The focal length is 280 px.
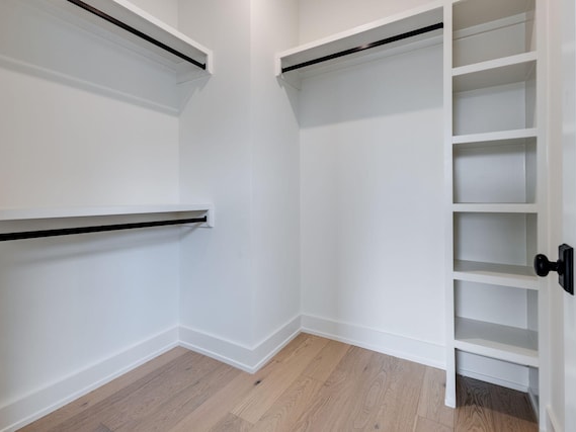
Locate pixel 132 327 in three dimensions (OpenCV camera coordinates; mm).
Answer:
(-973, 695, 1755)

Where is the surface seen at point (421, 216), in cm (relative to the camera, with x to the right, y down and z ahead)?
(85, 0, 177)

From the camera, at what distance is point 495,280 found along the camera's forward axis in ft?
4.23

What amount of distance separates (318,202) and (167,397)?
1530 mm

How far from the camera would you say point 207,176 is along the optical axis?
189 cm

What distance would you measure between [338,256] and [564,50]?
1616 millimetres

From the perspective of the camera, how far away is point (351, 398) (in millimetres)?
1483

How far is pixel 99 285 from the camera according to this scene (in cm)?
159

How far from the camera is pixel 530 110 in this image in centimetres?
136

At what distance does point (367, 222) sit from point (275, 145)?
0.83 metres

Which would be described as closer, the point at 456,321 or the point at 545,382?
the point at 545,382

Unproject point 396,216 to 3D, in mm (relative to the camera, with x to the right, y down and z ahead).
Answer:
(719, 0, 1852)

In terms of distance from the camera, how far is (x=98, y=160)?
1.58 meters

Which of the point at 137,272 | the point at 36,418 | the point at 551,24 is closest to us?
the point at 551,24

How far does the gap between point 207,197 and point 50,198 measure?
0.80 m

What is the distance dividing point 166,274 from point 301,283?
1.00 m

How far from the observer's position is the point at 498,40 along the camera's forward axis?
4.98 ft

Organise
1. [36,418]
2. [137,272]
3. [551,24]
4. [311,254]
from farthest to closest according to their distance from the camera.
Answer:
[311,254] → [137,272] → [36,418] → [551,24]

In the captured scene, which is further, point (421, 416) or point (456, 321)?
point (456, 321)

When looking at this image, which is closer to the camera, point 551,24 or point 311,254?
point 551,24

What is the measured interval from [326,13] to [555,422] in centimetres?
262

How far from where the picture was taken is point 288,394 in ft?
4.99

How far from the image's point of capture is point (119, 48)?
5.41ft
